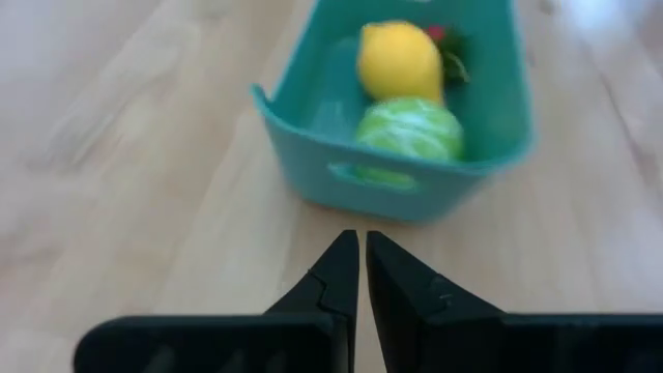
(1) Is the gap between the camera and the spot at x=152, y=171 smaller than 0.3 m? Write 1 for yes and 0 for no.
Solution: 1
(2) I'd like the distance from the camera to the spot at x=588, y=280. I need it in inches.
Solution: 6.1 in.
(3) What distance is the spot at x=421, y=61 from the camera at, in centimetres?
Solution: 17.2 cm.
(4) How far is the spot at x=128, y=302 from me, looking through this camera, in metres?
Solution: 0.132 m.
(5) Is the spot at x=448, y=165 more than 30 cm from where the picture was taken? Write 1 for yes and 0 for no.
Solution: 0
